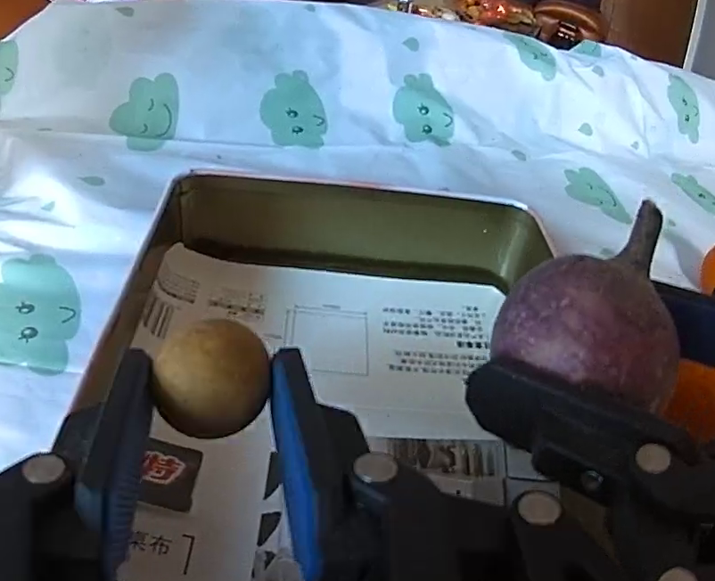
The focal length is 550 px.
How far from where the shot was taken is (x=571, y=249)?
0.931 ft

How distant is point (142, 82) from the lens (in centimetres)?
31.0

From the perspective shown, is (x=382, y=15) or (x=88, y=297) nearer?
(x=88, y=297)

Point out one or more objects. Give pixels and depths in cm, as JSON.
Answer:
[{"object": "small tan fruit", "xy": [209, 375], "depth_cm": 10.4}, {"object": "tin tray", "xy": [457, 233], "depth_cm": 22.8}]

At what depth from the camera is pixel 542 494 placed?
0.08 meters

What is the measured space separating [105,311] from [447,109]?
272mm

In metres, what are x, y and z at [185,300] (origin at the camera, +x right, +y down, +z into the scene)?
(-0.066, 0.005, 0.204)

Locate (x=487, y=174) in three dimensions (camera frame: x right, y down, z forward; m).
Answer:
(0.083, -0.069, 0.329)

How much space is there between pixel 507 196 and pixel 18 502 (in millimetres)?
300

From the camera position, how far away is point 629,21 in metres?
3.62

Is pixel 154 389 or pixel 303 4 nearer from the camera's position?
pixel 154 389

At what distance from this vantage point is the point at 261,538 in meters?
0.14

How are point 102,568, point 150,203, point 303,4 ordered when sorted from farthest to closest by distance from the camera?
point 303,4 → point 150,203 → point 102,568

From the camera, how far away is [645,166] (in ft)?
1.30

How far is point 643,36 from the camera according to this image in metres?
3.65

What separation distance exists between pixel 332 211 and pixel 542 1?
11.798 ft

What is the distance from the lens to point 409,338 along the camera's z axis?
217 millimetres

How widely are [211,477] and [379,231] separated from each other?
12.0 cm
